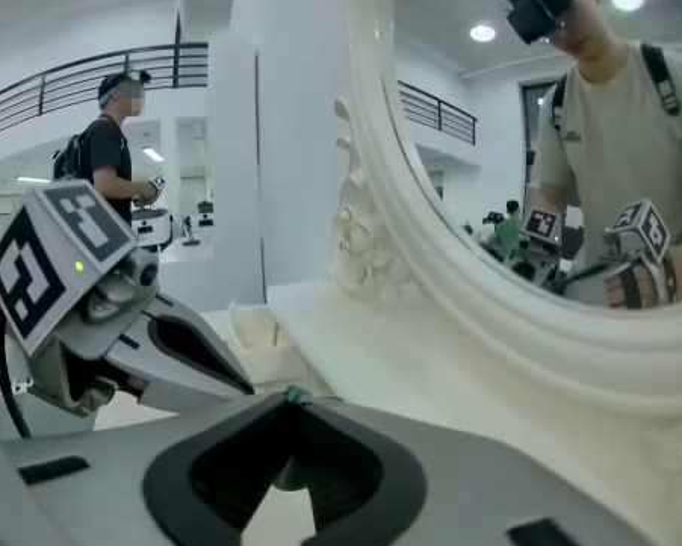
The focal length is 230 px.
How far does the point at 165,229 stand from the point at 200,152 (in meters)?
2.136

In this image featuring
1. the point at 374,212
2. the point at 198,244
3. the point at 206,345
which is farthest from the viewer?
the point at 198,244

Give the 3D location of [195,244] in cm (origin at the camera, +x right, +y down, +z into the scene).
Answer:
(-98.5, -21.0, 135.9)

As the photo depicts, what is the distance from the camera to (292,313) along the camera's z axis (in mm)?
324

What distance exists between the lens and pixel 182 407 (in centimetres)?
10.6

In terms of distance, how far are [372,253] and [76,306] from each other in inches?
12.62

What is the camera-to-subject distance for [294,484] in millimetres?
92

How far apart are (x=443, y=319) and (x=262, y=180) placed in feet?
3.504

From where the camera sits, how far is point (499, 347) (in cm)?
16.9

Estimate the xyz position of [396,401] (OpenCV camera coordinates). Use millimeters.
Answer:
(52, 110, 185)

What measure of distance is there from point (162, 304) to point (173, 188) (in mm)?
3425

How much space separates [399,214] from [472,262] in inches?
3.59

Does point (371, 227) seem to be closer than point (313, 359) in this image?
No

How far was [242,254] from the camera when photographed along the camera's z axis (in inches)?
44.85

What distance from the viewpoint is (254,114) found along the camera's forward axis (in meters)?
0.973

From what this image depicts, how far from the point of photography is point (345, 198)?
1.218 ft

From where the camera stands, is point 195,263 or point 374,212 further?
point 195,263

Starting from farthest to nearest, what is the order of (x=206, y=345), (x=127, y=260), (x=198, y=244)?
(x=198, y=244), (x=206, y=345), (x=127, y=260)

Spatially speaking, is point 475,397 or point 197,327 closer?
point 197,327

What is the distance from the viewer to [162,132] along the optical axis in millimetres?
2234

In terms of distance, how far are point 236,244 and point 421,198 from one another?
1062mm

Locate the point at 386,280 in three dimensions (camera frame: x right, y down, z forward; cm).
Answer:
(6.1, 1.0, 31.0)

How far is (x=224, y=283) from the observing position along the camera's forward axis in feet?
3.697
